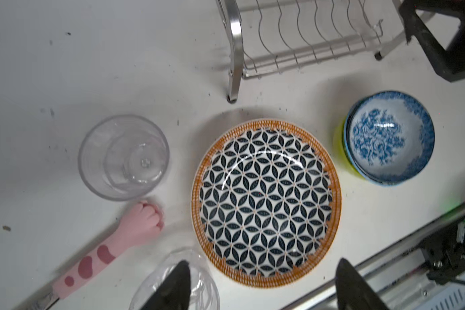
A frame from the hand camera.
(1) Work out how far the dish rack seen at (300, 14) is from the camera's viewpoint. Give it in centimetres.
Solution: Approximately 42.3 centimetres.
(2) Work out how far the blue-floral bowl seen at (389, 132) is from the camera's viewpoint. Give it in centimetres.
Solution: Approximately 35.1 centimetres.
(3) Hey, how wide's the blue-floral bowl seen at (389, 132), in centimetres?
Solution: I'd put it at 12.6 centimetres.
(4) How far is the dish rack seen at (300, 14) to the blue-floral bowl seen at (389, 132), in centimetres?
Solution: Around 25.5 centimetres, point to point.
